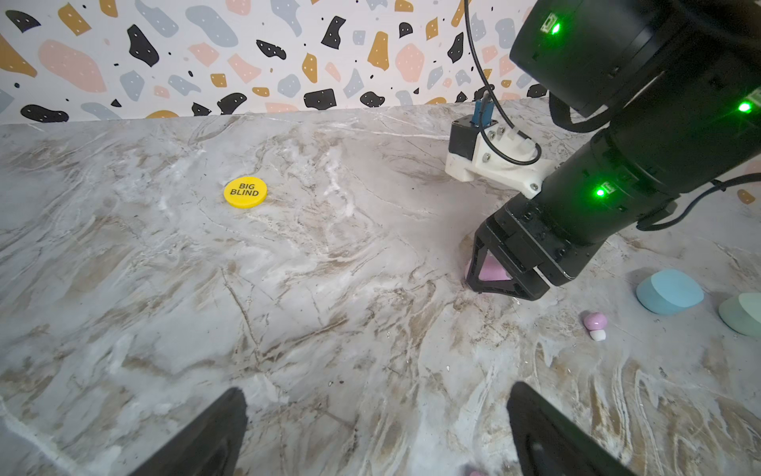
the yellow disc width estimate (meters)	0.050
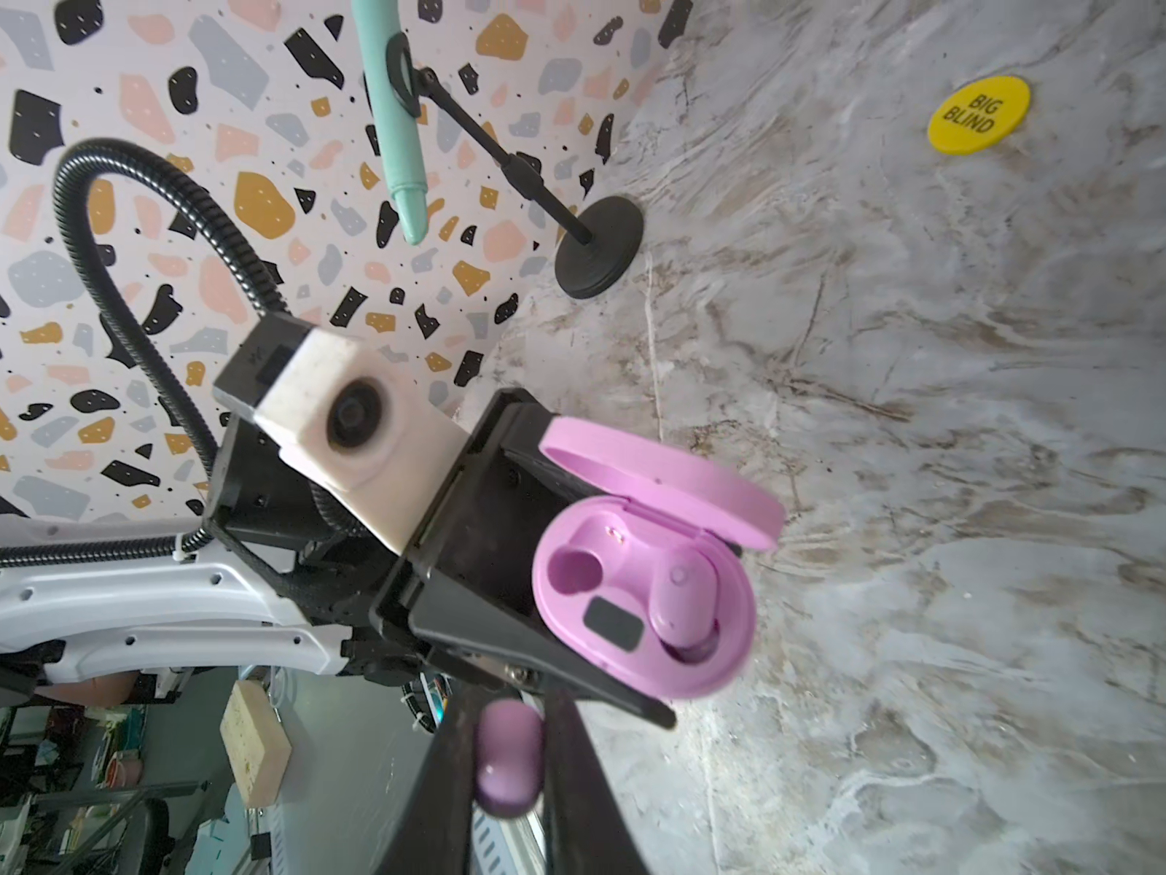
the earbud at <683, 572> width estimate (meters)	0.015
